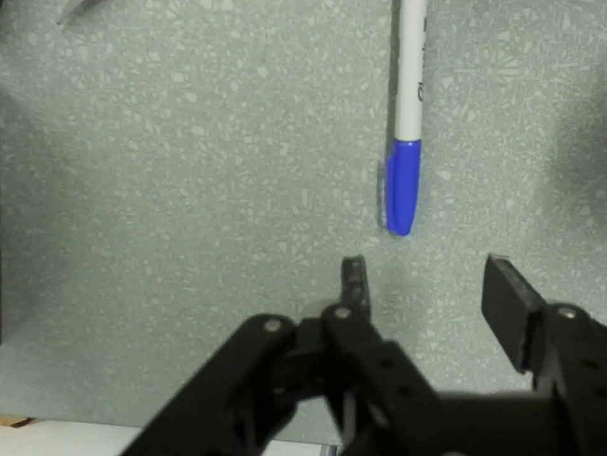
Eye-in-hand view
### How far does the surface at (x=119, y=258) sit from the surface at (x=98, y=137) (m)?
0.077 metres.

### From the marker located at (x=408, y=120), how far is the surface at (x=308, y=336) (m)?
0.128 metres.

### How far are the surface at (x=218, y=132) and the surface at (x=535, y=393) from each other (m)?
0.193 metres.

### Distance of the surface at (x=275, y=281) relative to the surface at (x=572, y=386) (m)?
0.204 metres.

